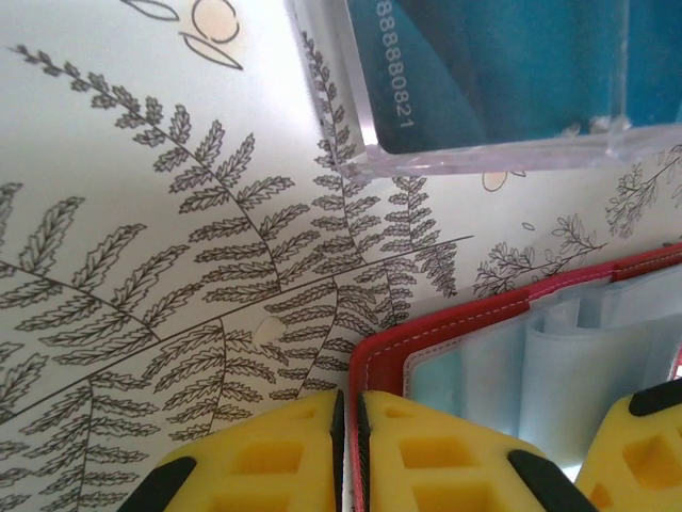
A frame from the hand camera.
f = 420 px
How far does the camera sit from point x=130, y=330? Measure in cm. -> 7.4
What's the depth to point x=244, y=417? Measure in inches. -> 3.5
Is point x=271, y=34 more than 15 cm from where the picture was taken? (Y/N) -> N
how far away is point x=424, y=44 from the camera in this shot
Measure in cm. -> 6.3
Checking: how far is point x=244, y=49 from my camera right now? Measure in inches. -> 2.8
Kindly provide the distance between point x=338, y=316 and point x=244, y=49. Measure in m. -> 0.057
